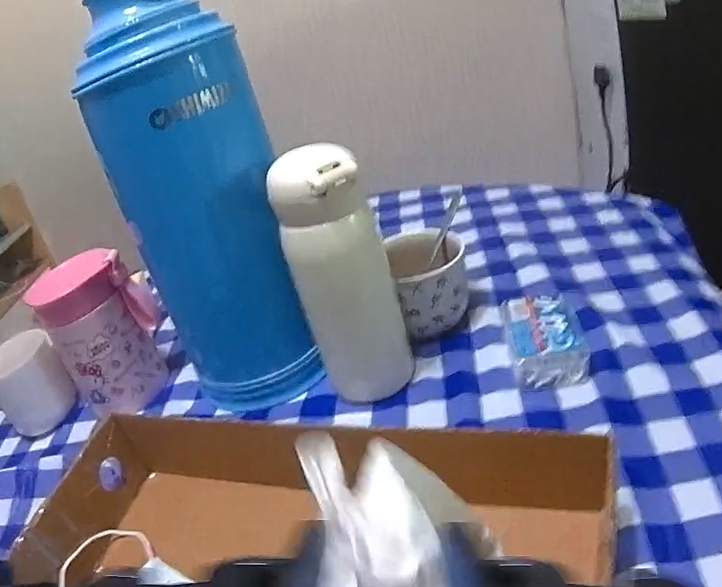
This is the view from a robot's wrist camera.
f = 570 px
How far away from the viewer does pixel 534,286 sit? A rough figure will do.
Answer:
About 52 cm.
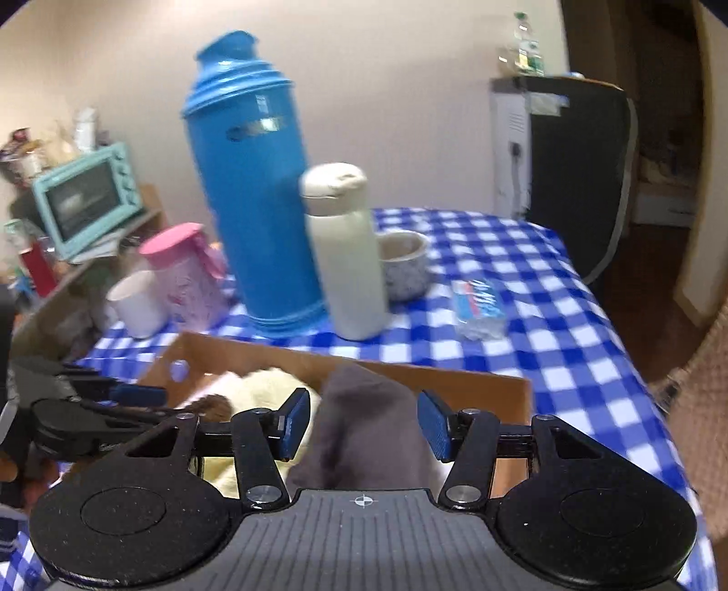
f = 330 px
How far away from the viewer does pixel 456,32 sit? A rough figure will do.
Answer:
About 70 cm.
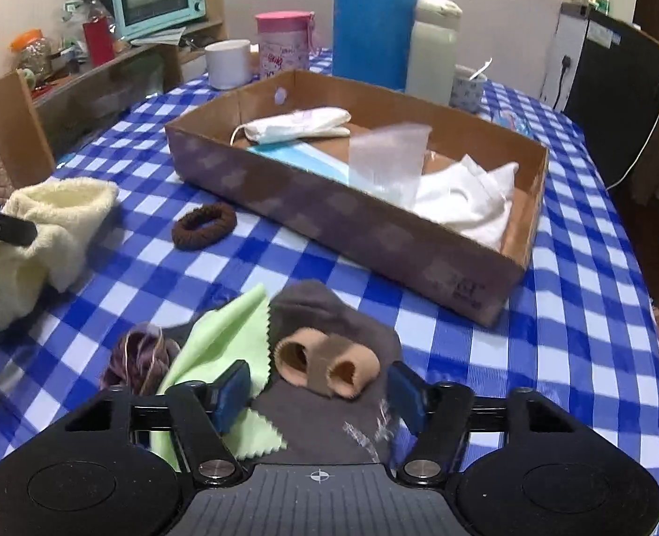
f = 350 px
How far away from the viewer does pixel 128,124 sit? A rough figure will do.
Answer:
About 47 cm.
